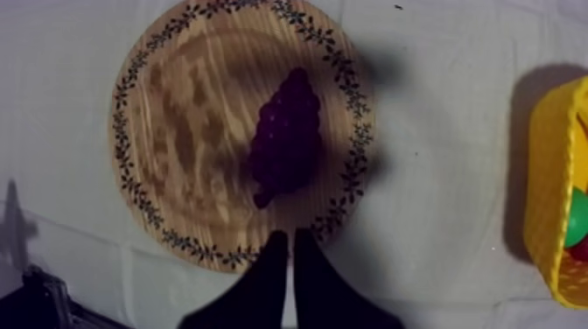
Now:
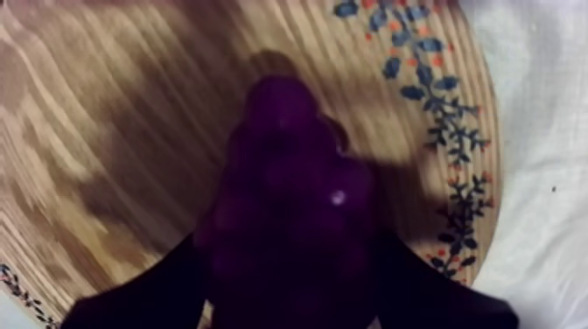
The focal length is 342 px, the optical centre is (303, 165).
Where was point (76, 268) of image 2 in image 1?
[177, 144]
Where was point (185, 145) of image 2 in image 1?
[261, 92]
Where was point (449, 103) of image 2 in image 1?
[355, 93]
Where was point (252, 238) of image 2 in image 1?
[279, 103]
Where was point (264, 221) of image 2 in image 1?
[284, 99]
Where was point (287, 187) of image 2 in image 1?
[293, 91]
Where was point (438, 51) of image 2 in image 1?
[352, 74]
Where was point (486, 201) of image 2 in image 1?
[369, 137]
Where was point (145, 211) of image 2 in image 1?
[233, 117]
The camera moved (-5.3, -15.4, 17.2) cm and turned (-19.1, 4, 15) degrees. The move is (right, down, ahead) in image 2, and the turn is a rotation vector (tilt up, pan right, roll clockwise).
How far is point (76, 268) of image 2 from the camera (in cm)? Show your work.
Match in image 1: (177, 144)
Lens distortion: too large to triangulate
Depth by eye ≈ 15.3 cm
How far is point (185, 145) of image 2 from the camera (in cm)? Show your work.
Match in image 1: (261, 92)
Lens distortion: small
Without the rotation = (261, 92) rotated by (19.1, -4, -15) degrees = (192, -22)
Shift in y = -22 - 145 = -167 px
Pixels from centre = -22 - 165 = -187 px
Depth = (focal length * move down - pixels from centre * move ahead) / shift = (342 * (-15.4) - (-187) * 17.2) / (-167) = (-5266.8 - (-3216.4)) / (-167) = -2050.4 / (-167) = 12.3 cm
